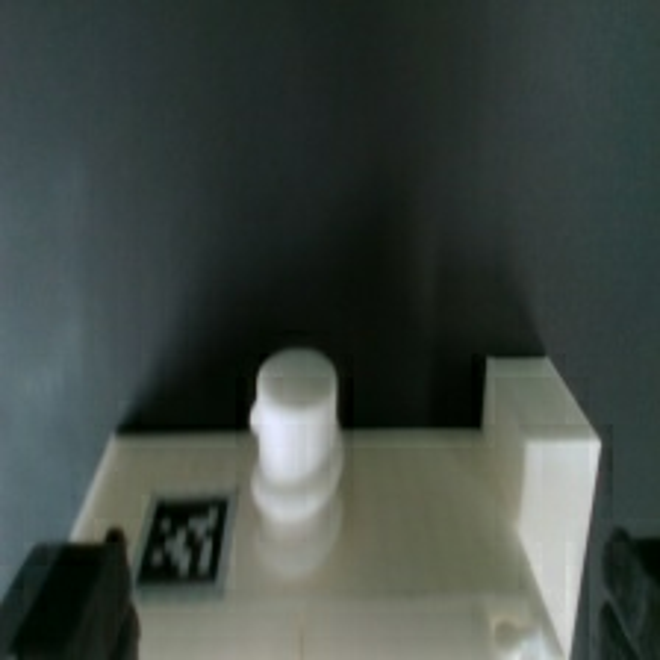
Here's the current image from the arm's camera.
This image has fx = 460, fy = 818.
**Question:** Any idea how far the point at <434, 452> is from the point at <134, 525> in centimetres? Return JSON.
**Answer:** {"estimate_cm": 8.8}

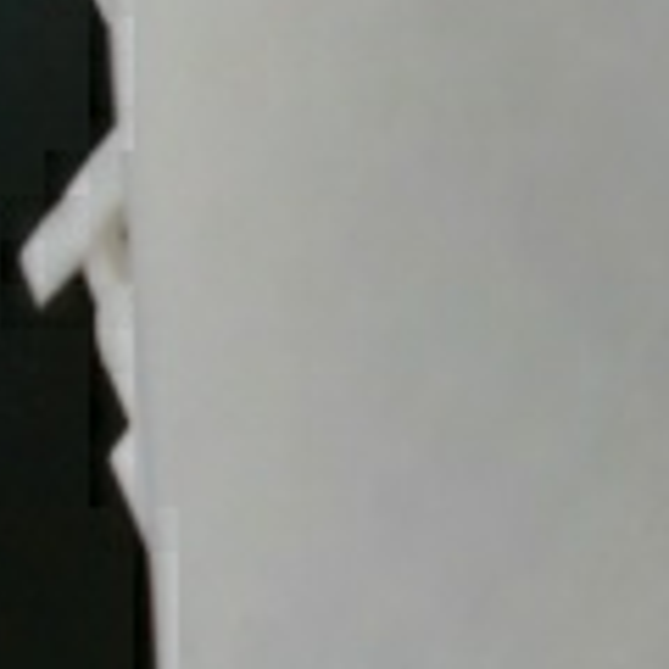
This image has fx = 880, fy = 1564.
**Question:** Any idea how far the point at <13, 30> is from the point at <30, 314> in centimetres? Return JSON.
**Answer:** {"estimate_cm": 4.3}

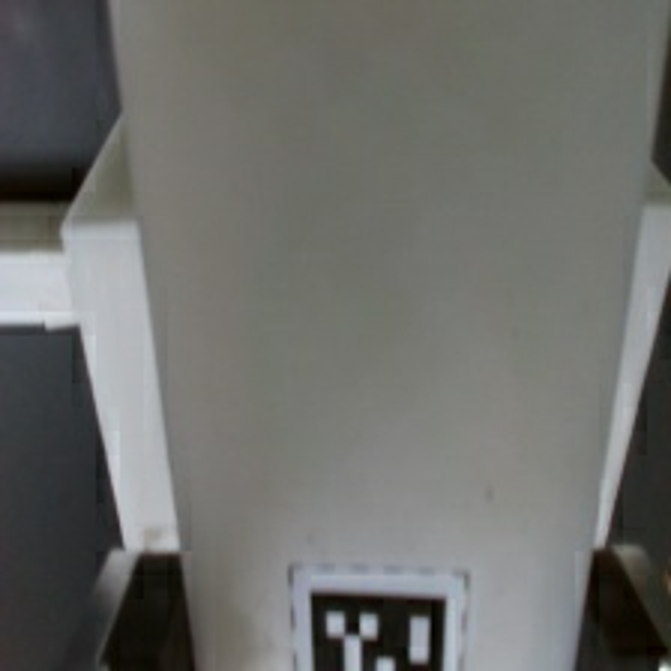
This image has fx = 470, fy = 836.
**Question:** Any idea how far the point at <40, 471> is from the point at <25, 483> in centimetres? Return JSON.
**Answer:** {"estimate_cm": 1.2}

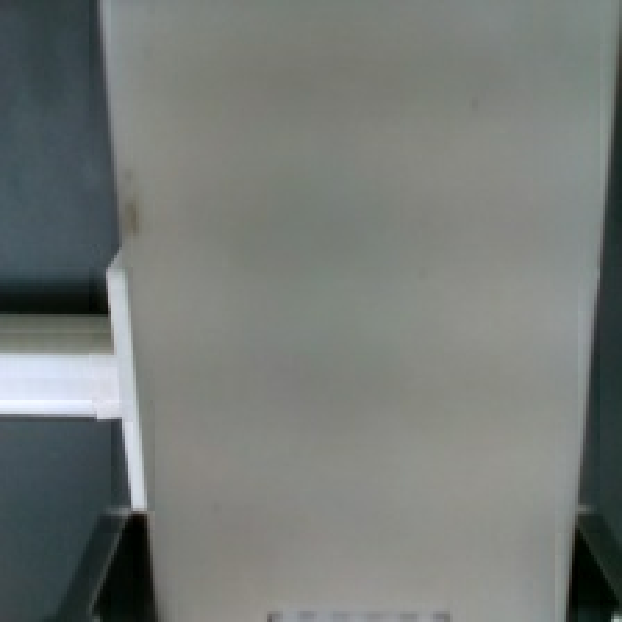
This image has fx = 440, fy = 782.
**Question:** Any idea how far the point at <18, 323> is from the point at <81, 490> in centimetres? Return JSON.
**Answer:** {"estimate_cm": 6.9}

